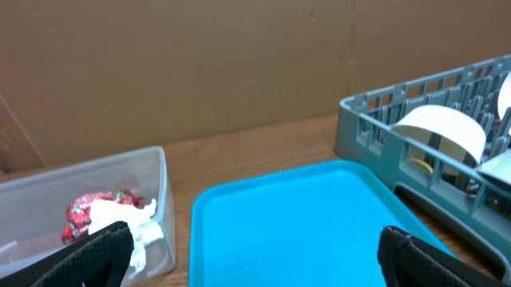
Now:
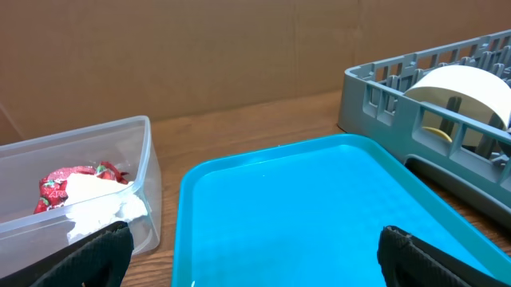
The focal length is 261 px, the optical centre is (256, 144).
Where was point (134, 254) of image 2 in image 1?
[152, 275]
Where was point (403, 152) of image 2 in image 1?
[392, 180]
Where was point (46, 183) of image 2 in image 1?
[73, 209]
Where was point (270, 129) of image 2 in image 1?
[272, 153]
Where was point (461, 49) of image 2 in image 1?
[447, 78]
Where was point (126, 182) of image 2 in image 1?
[142, 207]
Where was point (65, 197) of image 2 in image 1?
[89, 222]
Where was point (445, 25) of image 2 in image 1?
[433, 54]
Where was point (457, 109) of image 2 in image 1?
[437, 145]
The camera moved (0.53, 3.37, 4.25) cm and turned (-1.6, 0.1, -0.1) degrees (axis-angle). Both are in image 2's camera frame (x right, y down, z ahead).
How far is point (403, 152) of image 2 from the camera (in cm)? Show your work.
Match in image 1: (392, 180)
Lens distortion: small
With the camera's turn undone = (392, 180) rotated by (1.6, -0.1, 0.1) degrees = (391, 173)
Parallax in y = 173 - 152 = 21 px
Pixels from centre = 173 - 144 = 29 px
Depth = (focal length × move down - pixels from centre × move ahead) / parallax = (261 × 3.37 - 29 × 4.25) / 21 = (879.57 - 123.25) / 21 = 756.32 / 21 = 36.0 cm
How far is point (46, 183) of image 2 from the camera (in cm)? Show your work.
Match in image 1: (73, 209)
Lens distortion: small
With the camera's turn undone = (73, 209) rotated by (1.6, -0.1, 0.1) degrees = (73, 201)
Parallax in x = 73 - 46 = 27 px
Pixels from centre = 73 - 256 = -183 px
Depth = (focal length × move right - pixels from centre × move ahead) / parallax = (261 × 0.53 - (-183) × 4.25) / 27 = (138.33 - (-777.75)) / 27 = 916.08 / 27 = 33.9 cm
